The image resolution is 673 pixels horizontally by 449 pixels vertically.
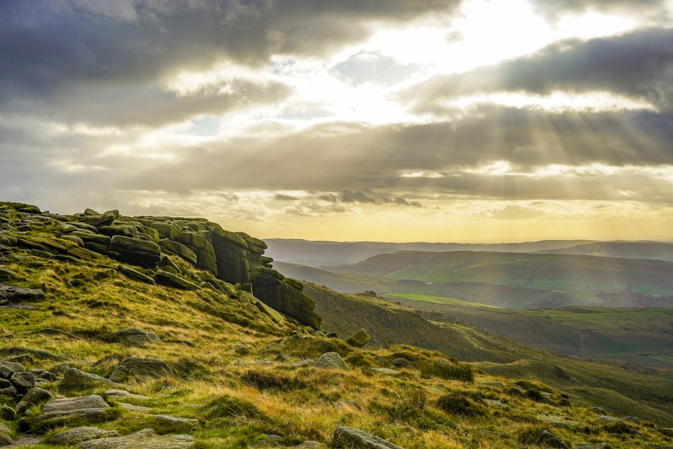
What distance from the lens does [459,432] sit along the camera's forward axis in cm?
1733

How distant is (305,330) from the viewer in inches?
2360

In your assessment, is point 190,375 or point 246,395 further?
point 190,375

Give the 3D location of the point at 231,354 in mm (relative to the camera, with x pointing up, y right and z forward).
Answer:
(-10425, -8399, 30859)

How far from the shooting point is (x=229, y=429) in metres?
11.5

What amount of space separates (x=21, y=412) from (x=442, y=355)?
3708 centimetres

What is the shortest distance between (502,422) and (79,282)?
4068 centimetres

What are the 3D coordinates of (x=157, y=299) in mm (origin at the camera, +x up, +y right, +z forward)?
(-8549, -20525, 44000)

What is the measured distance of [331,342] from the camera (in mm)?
34938

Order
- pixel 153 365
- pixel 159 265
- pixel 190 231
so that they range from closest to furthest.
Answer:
1. pixel 153 365
2. pixel 159 265
3. pixel 190 231

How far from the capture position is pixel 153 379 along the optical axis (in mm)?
17625

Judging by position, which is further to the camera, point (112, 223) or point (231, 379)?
point (112, 223)

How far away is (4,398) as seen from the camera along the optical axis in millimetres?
13164

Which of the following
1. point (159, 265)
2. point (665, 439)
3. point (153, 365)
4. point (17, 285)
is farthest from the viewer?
point (159, 265)

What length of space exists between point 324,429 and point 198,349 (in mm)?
20949

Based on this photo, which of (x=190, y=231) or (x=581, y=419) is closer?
(x=581, y=419)

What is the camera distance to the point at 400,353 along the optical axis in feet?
123

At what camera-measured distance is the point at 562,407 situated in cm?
2905

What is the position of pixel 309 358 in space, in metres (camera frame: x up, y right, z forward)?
(-10.73, -2.13, 30.80)

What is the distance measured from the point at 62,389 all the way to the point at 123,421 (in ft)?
17.2

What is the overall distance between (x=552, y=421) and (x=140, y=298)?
3916cm

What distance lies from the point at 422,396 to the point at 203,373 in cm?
1212

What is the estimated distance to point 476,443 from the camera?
16.1 m
